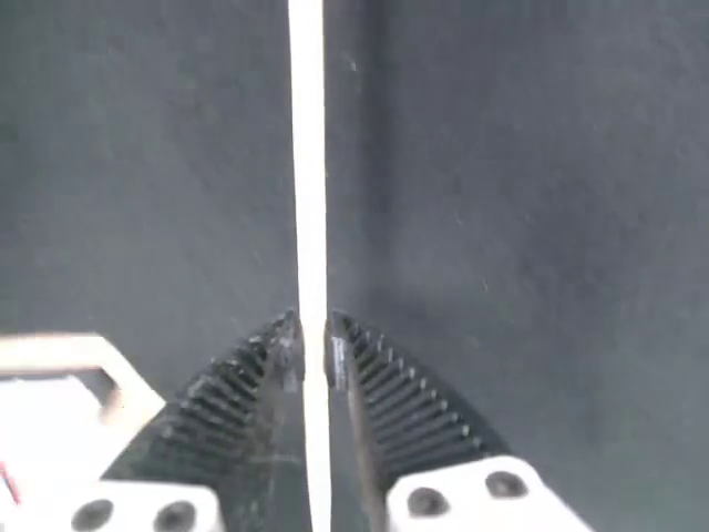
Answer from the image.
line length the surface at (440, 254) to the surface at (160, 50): 9.9cm
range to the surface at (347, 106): 14.1cm
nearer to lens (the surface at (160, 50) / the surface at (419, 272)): the surface at (160, 50)
